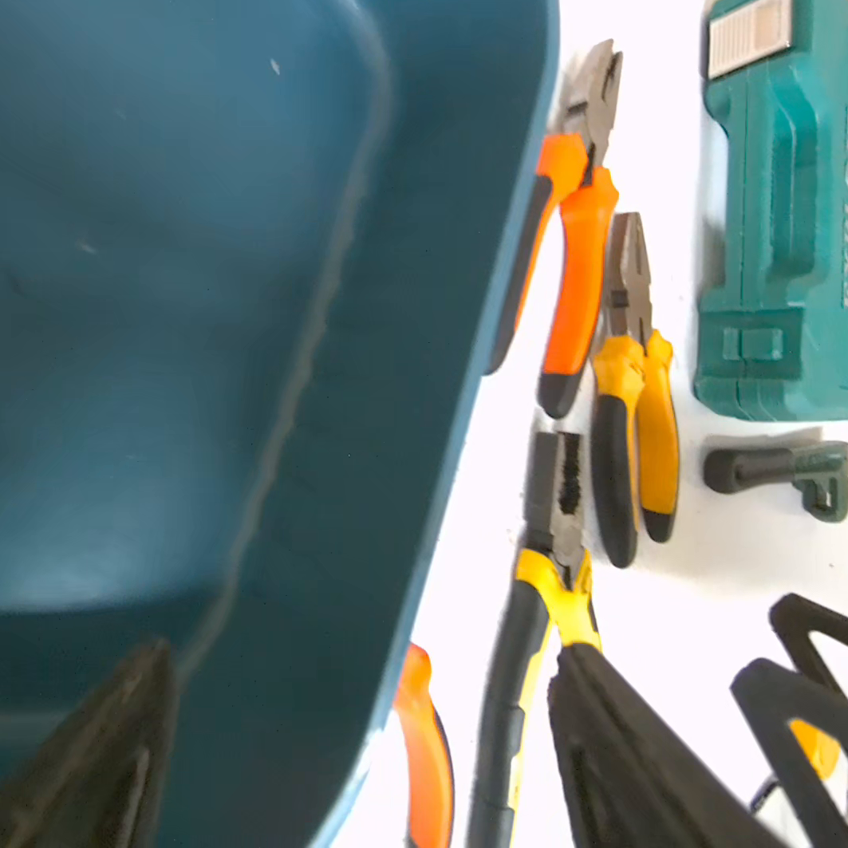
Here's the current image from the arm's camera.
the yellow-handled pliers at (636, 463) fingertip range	225 mm
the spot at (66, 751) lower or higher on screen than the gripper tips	lower
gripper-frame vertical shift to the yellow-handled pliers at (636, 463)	down: 77 mm
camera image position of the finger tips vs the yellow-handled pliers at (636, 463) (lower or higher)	lower
